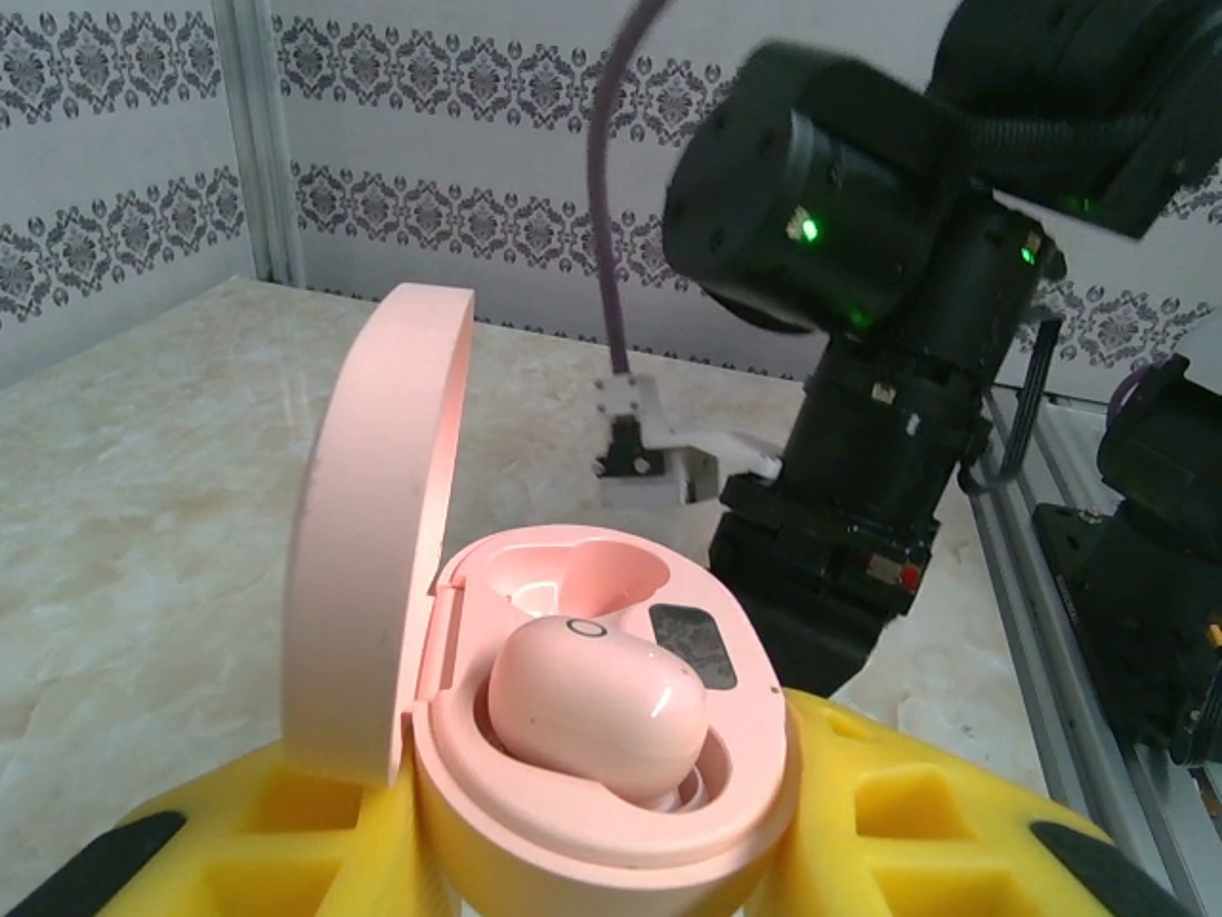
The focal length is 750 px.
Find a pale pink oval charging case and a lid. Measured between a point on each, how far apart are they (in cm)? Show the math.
Pale pink oval charging case: pixel (392, 640), depth: about 6.4 cm
Lid: pixel (379, 472), depth: about 6.5 cm
Gap in the image plane: about 1.4 cm
Depth gap = 6.5 - 6.4 = 0.1 cm
Straight-line distance = sqrt(gap in the image plane^2 + depth gap^2) = sqrt(1.4^2 + 0.1^2) = 1.4 cm
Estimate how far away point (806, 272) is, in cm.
20.5
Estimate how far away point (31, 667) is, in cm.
34.8
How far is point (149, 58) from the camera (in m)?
0.64
